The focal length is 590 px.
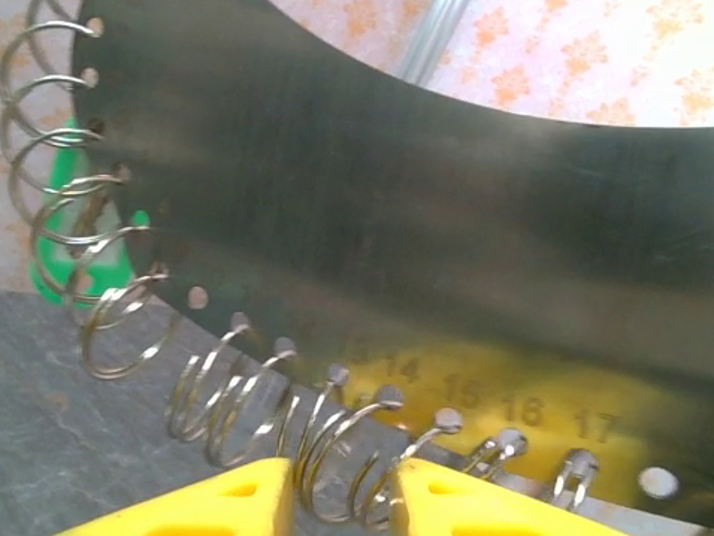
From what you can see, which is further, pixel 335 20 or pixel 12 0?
pixel 335 20

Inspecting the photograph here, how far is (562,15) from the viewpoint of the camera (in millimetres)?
705

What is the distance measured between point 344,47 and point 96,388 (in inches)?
20.23

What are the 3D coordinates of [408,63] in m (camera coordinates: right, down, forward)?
(0.072, -0.288, 0.821)

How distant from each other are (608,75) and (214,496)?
69.9 centimetres

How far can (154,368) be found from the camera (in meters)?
0.559

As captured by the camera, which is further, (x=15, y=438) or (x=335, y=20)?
(x=335, y=20)

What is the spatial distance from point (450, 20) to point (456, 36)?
2.3cm

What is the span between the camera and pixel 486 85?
0.766 meters

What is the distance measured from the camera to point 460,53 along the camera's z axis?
799 millimetres

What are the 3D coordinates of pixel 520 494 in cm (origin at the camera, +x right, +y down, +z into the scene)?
(2.2, 3.0, 7.7)

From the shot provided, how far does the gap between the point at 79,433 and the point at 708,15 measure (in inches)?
27.65

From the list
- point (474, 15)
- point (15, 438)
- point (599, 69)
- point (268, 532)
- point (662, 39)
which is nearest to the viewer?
point (268, 532)

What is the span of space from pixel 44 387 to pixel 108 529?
45.6 cm

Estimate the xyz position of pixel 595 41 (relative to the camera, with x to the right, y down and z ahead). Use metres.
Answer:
(0.274, -0.262, 0.673)

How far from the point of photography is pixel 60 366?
49.3cm

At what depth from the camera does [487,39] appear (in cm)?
77.4

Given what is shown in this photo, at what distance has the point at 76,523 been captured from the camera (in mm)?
362

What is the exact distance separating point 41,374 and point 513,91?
612mm

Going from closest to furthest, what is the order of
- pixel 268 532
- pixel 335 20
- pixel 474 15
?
pixel 268 532
pixel 335 20
pixel 474 15

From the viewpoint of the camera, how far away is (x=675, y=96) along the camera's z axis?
0.607 m

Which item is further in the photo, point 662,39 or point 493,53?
point 493,53

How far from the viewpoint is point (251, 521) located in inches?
2.74
